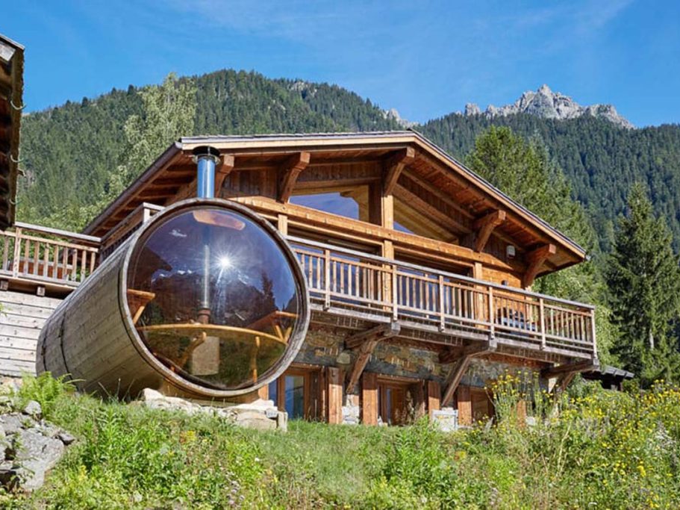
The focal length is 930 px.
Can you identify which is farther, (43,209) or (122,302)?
(43,209)

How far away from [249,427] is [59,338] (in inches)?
115

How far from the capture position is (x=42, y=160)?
69.2 meters

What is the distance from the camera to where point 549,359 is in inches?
723

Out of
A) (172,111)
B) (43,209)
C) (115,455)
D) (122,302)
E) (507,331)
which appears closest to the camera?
(115,455)

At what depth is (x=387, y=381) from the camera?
17.0m

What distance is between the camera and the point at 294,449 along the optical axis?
10235 millimetres

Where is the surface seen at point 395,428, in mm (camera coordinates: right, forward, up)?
(777, 12998, -2446)

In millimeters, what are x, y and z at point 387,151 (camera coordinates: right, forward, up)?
(923, 18129, 2020)

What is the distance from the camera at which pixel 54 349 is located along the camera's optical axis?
12.1 m

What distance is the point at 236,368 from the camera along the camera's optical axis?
11.0m

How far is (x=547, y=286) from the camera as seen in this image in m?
29.0

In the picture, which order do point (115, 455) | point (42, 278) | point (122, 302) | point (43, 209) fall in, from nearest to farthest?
point (115, 455) → point (122, 302) → point (42, 278) → point (43, 209)

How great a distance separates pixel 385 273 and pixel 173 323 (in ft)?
21.0

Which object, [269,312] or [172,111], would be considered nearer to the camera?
[269,312]

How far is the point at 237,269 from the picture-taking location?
1096 cm

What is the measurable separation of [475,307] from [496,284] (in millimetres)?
615

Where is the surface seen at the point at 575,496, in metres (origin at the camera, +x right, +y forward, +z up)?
(2.74, 10.72, -2.81)

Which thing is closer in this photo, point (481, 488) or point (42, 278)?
point (481, 488)

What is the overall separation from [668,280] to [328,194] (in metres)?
27.6

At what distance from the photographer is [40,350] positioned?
41.9 ft

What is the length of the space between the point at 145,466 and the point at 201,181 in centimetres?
588

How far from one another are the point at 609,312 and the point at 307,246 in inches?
723
